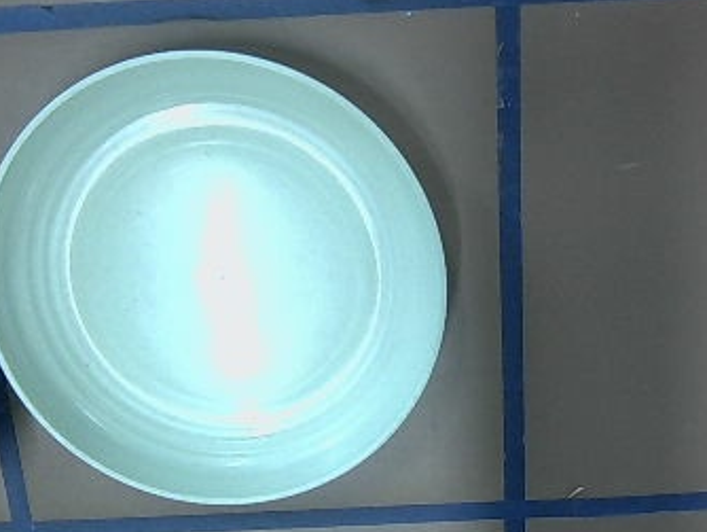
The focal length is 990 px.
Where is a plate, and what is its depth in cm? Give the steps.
Position in the image: (212, 261)
Endpoints: (211, 51), (211, 503)
Size in pixels = 503 − 51 = 452 px
Actual size ≈ 19.5 cm
Distance from the camera = focal length × actual size ÷ size in pixels = 990 × 19.5 ÷ 452 = 42.7 cm
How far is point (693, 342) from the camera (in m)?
0.447
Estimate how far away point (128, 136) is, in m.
0.406
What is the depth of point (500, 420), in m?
0.459
